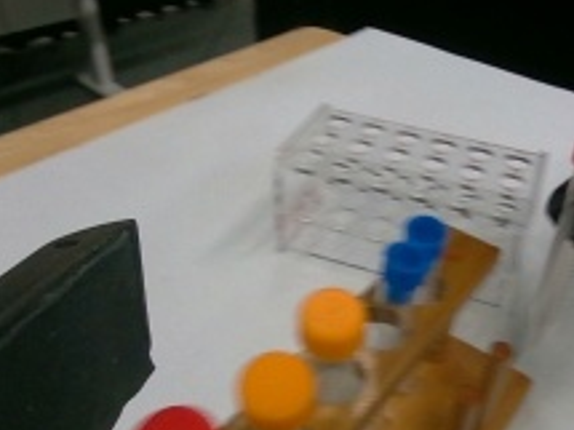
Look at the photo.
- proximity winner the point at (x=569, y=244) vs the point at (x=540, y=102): The point at (x=569, y=244)
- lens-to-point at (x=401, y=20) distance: 128.1 centimetres
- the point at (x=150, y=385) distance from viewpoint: 31.1 centimetres
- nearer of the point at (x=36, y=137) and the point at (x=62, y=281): The point at (x=62, y=281)
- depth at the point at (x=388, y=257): 20.1 centimetres
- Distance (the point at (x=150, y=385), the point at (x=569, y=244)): 21.8 centimetres
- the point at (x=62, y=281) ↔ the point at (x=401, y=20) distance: 131.7 centimetres
